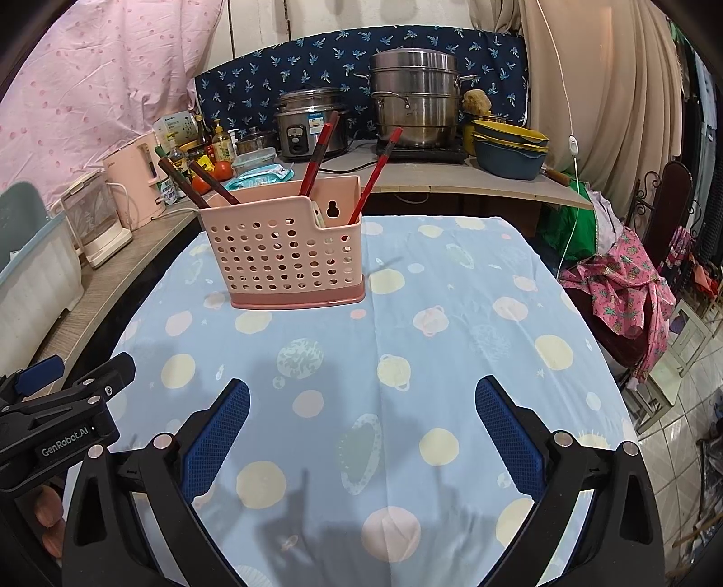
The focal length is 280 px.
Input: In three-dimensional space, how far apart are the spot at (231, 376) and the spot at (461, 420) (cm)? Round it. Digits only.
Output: 24
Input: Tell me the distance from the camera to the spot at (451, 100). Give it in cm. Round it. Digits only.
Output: 63
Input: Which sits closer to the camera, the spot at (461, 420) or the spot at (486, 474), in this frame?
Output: spot at (486, 474)
